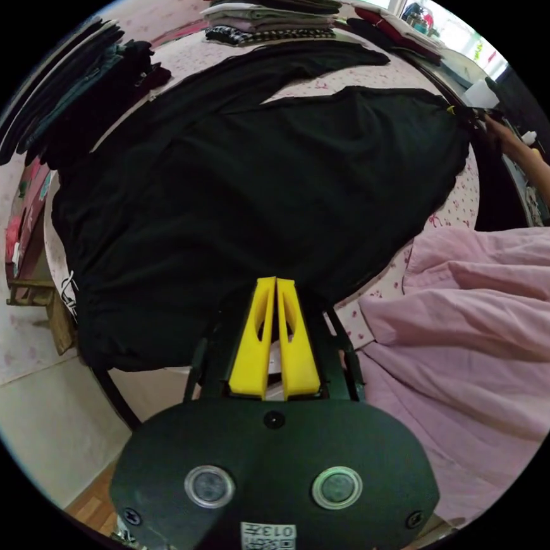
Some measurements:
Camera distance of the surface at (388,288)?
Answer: ~199 millimetres
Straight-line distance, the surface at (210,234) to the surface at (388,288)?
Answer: ~231 millimetres
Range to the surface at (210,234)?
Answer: ~200 millimetres
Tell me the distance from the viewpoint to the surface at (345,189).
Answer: ~200 millimetres
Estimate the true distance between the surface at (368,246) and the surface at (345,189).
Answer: ~77 millimetres
